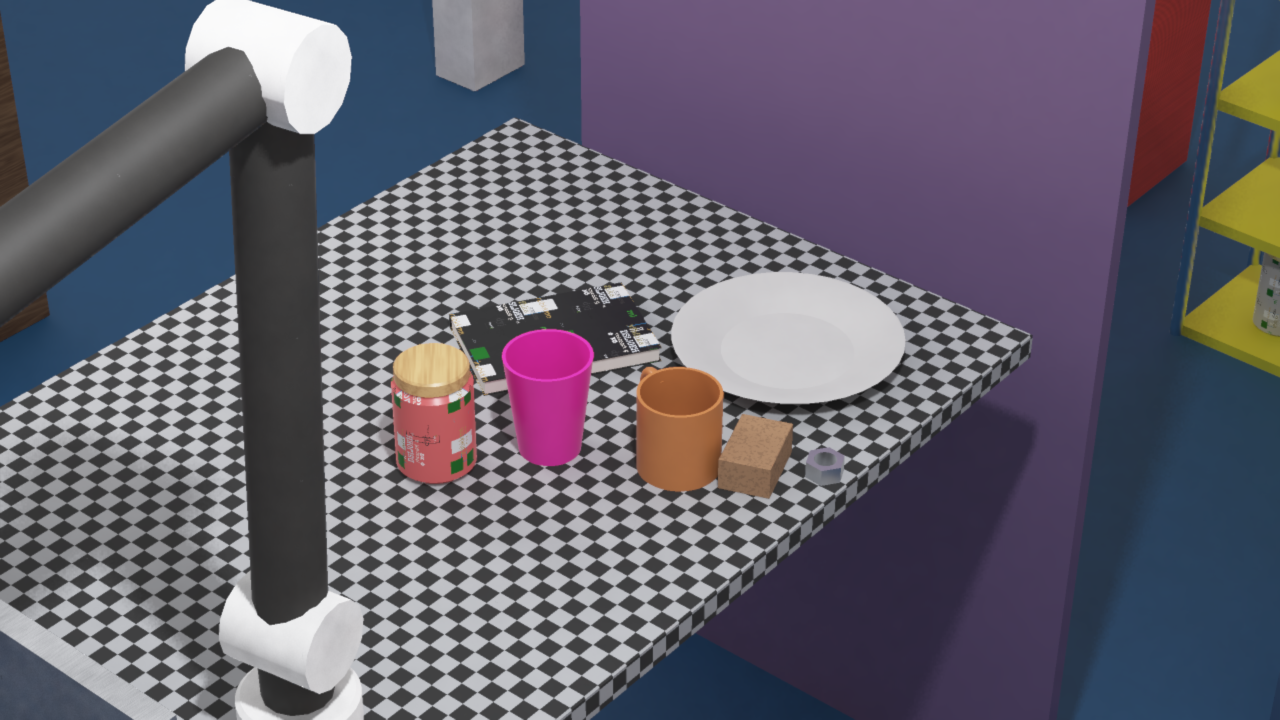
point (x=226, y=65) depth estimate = 1.58 meters
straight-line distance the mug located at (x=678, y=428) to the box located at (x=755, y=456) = 0.08 meters
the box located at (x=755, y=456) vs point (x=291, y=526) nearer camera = Point (x=291, y=526)
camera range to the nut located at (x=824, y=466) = 2.17 meters
